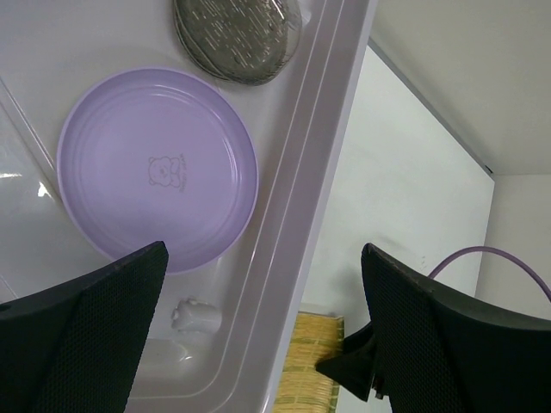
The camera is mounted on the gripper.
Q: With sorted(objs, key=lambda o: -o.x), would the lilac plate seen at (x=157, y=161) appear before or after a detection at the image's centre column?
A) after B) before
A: A)
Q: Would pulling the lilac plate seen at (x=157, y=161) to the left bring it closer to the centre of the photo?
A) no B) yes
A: A)
